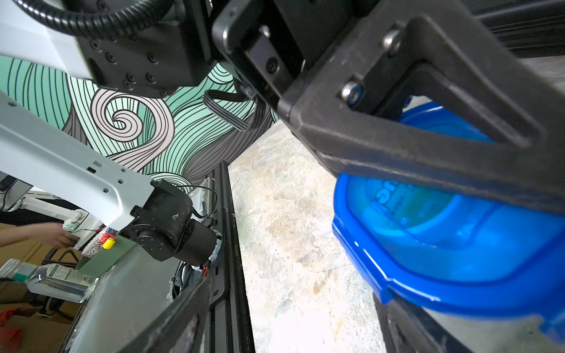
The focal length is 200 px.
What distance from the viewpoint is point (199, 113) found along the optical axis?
1.806 ft

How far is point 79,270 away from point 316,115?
87.1 centimetres

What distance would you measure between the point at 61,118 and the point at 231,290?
550 millimetres

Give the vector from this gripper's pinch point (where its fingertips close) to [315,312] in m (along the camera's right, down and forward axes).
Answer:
(0.029, 0.089, 0.120)

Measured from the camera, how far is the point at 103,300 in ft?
1.723

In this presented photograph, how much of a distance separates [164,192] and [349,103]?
31.5cm

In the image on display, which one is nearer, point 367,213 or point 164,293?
point 367,213

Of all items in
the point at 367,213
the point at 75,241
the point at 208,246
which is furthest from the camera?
the point at 75,241

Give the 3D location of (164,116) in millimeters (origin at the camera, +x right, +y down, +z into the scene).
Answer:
(-328, -143, 525)

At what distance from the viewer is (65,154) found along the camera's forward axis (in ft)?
0.737

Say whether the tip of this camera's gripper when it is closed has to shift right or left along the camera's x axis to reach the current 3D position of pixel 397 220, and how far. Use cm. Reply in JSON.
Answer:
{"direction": "right", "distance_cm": 4.4}

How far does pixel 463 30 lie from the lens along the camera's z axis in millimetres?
67

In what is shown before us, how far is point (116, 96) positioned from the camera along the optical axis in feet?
1.555

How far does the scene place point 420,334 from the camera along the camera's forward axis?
2.52 inches

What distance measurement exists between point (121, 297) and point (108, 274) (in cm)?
20.3

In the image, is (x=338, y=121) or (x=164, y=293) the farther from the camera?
(x=164, y=293)

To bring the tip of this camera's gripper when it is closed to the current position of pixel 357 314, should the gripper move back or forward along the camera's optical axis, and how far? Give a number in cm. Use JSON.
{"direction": "forward", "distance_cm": 9.8}

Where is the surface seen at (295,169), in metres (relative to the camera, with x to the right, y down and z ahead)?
(0.016, -0.009, 0.391)

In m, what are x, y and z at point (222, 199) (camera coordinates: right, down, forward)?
(-0.157, 0.055, 0.482)

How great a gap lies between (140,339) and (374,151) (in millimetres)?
96

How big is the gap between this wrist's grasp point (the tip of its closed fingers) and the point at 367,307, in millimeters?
141

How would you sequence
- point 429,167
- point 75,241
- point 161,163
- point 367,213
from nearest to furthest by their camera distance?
1. point 429,167
2. point 367,213
3. point 161,163
4. point 75,241

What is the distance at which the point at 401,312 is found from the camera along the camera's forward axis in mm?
75

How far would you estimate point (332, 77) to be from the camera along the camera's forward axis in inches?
3.07

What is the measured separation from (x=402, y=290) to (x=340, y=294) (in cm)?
16.8

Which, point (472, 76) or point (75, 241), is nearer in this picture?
point (472, 76)

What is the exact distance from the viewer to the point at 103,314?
482 mm
